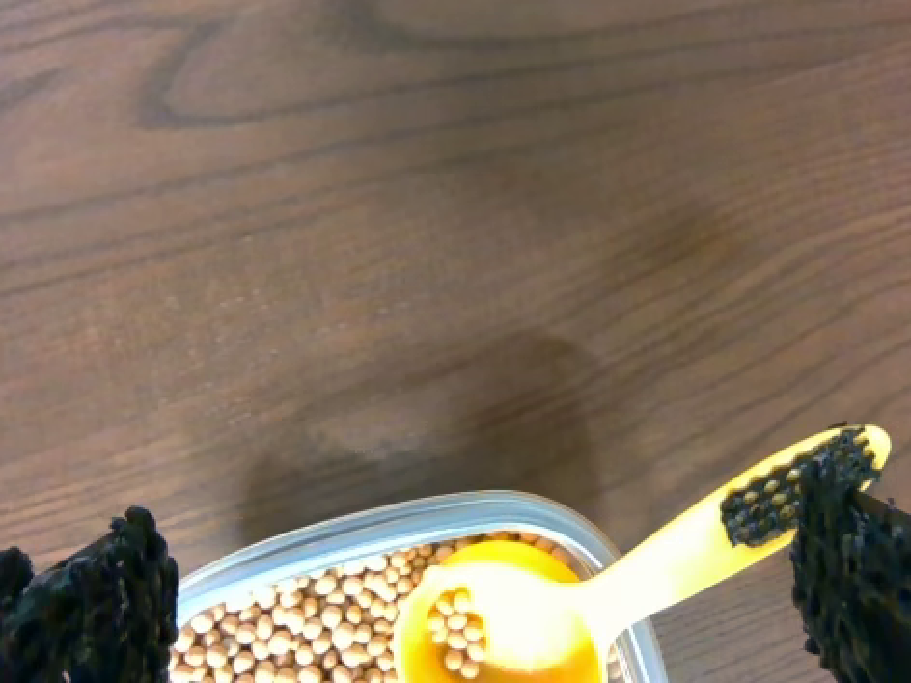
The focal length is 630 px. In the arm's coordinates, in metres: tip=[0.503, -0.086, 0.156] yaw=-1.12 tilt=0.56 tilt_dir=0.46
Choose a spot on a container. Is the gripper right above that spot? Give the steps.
Container: at (431, 519)
Going straight down, the gripper lands at: (464, 492)
Offset right in the image ≈ -0.009 m
Offset up in the image ≈ -0.008 m
Image right, in the arm's axes = (cos(yaw), sin(yaw)) = (cos(-1.12), sin(-1.12)) = (0.436, -0.900)
Image up, in the arm's axes = (-sin(yaw), cos(yaw)) = (0.900, 0.436)
Move = offset right × image right + offset up × image up = -0.009 × (0.436, -0.900) + (-0.008) × (0.900, 0.436) = (-0.011, 0.005) m
Goal = tip + move = (0.503, -0.086) + (-0.011, 0.005) = (0.492, -0.081) m
Distance to move = √((-0.011)² + 0.005²) = 0.012 m
Lined up (within 0.02 m)? 0.012 < 0.02, so yes
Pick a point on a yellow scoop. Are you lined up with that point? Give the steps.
Yellow scoop: at (554, 618)
Going straight down, the gripper lands at: (464, 492)
Offset right in the image ≈ 0.026 m
Offset up in the image ≈ -0.035 m
Image right, in the arm's axes = (cos(yaw), sin(yaw)) = (cos(-1.12), sin(-1.12)) = (0.436, -0.900)
Image up, in the arm's axes = (-sin(yaw), cos(yaw)) = (0.900, 0.436)
Move = offset right × image right + offset up × image up = 0.026 × (0.436, -0.900) + (-0.035) × (0.900, 0.436) = (-0.020, -0.039) m
Goal = tip + move = (0.503, -0.086) + (-0.020, -0.039) = (0.483, -0.125) m
Distance to move = √((-0.020)² + (-0.039)²) = 0.044 m
Lined up (within 0.02 m)? 0.044 ≥ 0.02, so no
